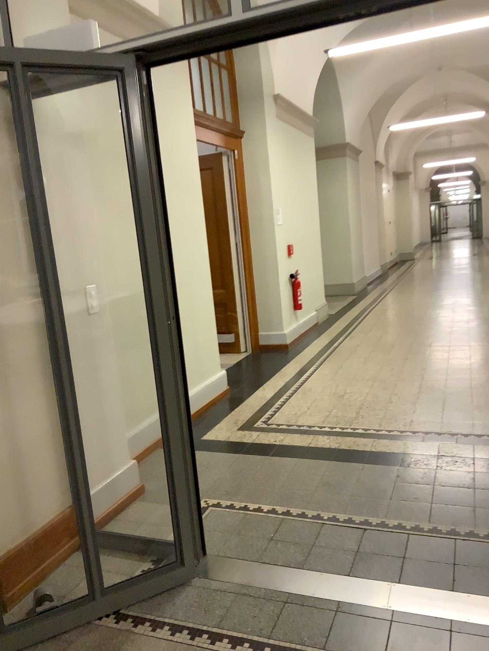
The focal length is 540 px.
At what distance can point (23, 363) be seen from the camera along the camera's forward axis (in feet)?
7.17

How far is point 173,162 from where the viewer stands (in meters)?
4.27

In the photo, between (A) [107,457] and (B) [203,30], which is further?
(A) [107,457]

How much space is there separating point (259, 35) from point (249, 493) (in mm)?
2254

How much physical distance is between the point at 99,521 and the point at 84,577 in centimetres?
25

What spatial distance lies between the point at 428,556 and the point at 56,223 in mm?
2002

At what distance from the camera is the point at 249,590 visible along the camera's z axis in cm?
217

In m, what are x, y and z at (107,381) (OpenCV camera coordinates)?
(-0.53, 0.25, 2.11)

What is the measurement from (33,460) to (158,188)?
46.7 inches

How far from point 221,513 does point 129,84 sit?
2064mm

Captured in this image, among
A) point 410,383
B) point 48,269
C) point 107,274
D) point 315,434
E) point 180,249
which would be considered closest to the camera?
point 48,269

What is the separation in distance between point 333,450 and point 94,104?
250 centimetres

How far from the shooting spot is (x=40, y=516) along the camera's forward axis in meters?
2.04

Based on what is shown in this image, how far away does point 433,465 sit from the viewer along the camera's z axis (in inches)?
123

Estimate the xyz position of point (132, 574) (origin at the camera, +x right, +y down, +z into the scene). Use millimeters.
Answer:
(-488, 1129, 2389)

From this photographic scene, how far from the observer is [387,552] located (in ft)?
7.72

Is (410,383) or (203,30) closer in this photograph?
(203,30)

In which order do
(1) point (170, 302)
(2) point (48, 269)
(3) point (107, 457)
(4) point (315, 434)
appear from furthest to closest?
(4) point (315, 434) > (3) point (107, 457) > (1) point (170, 302) > (2) point (48, 269)

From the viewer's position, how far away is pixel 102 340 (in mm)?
2049

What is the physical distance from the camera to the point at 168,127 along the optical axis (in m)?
4.25

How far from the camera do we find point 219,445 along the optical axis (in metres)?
3.77

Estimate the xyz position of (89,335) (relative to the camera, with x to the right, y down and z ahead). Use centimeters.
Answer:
(-58, 7, 204)
